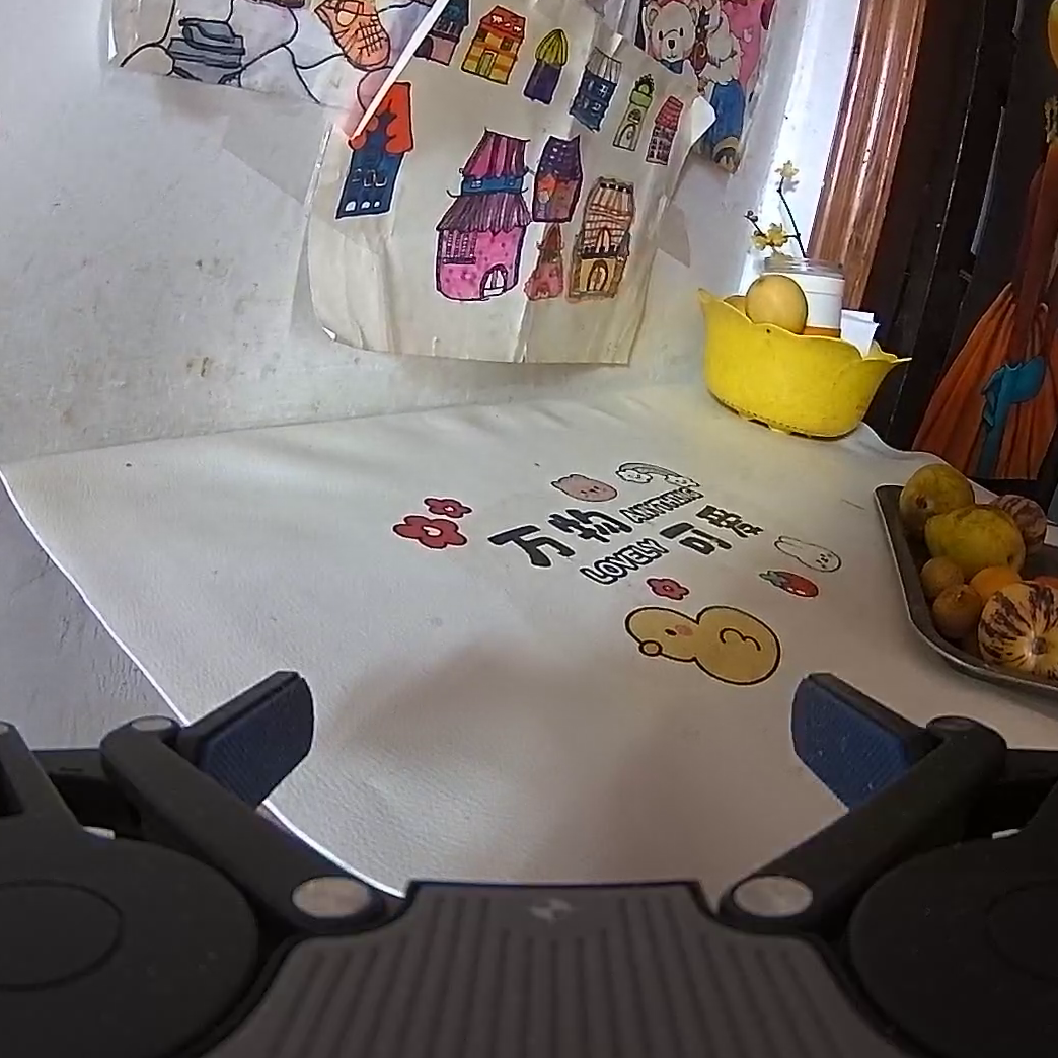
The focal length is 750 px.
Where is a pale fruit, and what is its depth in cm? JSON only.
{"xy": [778, 304], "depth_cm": 60.6}
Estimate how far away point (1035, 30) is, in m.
0.84
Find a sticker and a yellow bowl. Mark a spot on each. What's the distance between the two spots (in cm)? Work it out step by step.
Sticker: at (734, 647), depth ≈ 29.0 cm
Yellow bowl: at (789, 382), depth ≈ 63.9 cm
Offset in the image plane ≈ 21.2 cm
Depth offset = 63.9 - 29.0 = 34.9 cm
Total distance = sqrt(offset in the image plane^2 + depth offset^2) = sqrt(21.2^2 + 34.9^2) = 40.8 cm
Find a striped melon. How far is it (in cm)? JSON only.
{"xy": [1032, 633], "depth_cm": 28.6}
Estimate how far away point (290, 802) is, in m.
0.16
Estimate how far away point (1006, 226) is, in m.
0.96
